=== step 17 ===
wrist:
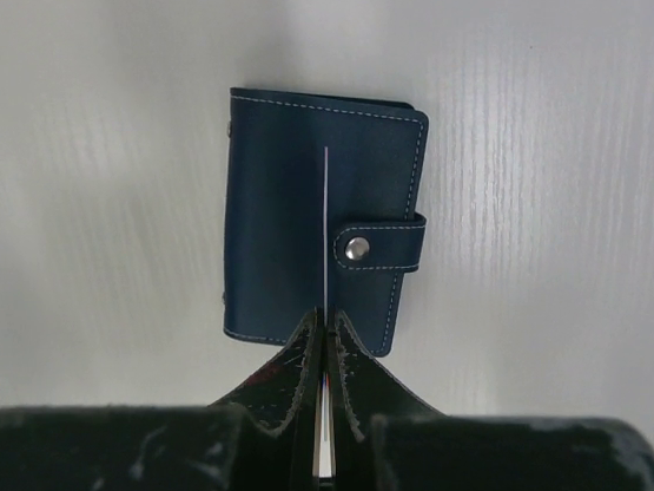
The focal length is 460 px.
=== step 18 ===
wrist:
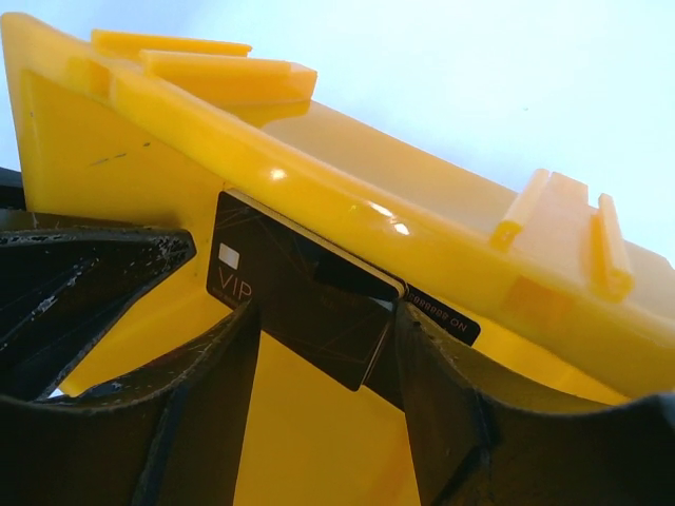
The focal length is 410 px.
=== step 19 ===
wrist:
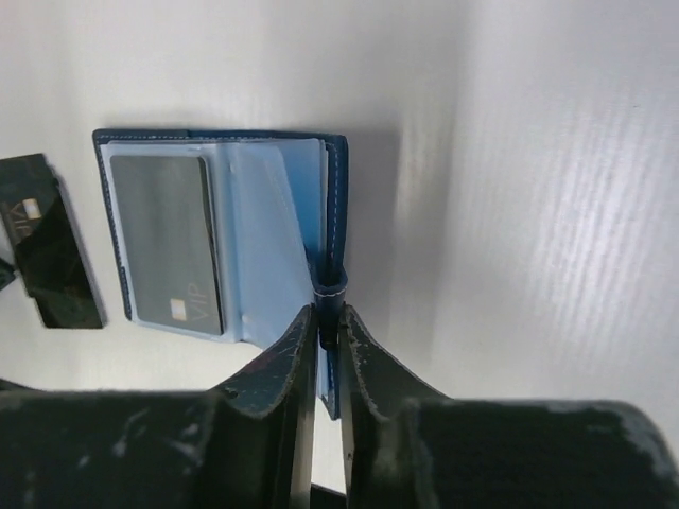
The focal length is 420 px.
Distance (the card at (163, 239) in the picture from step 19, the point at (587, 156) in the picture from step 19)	17.2 centimeters.
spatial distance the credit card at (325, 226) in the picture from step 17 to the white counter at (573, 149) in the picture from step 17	10.5 centimeters.
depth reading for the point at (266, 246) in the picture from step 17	18.9 centimeters.
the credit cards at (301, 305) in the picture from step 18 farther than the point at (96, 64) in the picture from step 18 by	7.7 centimeters.
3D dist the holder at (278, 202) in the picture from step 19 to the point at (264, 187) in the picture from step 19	0.8 centimeters.
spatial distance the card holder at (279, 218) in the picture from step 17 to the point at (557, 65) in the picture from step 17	12.4 centimeters.
